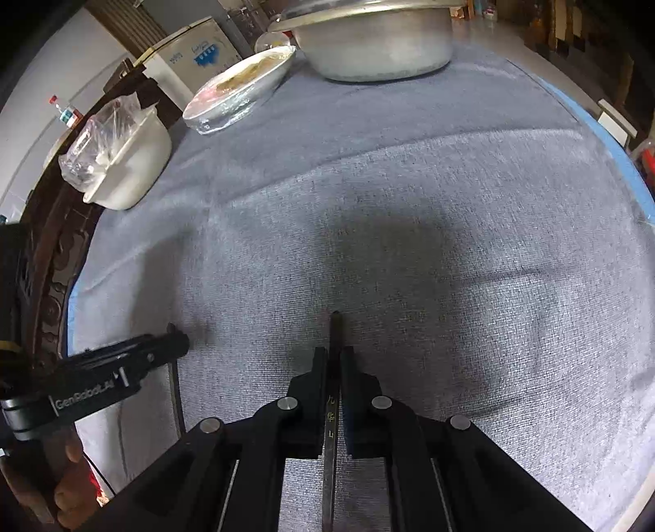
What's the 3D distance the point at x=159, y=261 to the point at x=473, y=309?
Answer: around 26.1 cm
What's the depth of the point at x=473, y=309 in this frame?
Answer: around 11.3 cm
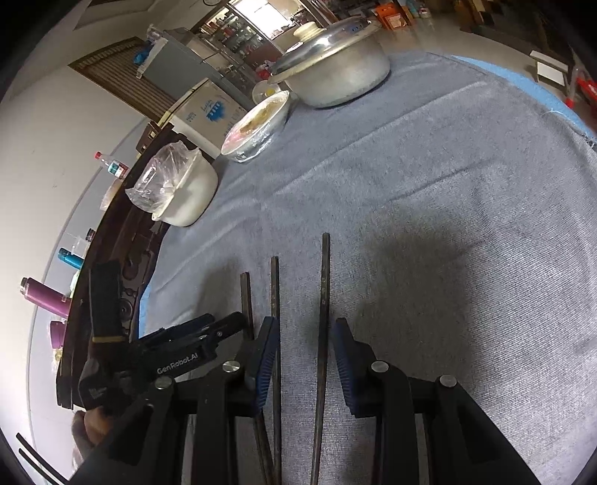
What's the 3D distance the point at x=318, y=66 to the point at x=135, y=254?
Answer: around 59.7 cm
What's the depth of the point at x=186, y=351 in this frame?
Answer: around 14.4 cm
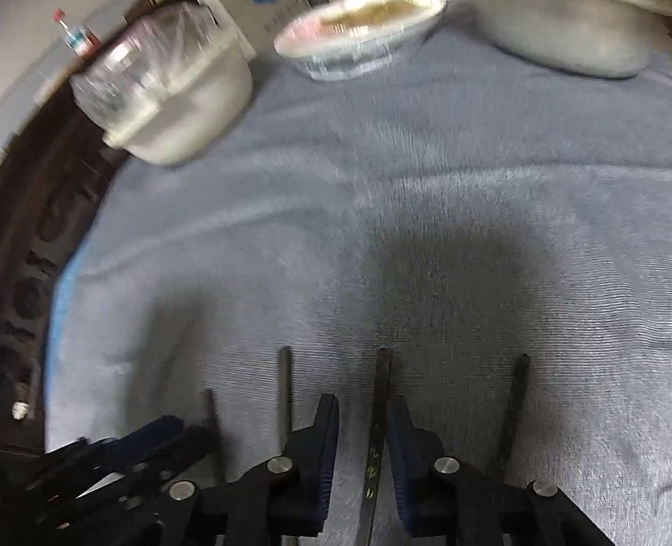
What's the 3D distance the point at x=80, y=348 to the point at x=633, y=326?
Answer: around 44.3 cm
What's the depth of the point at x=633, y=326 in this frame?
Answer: around 9.8 cm
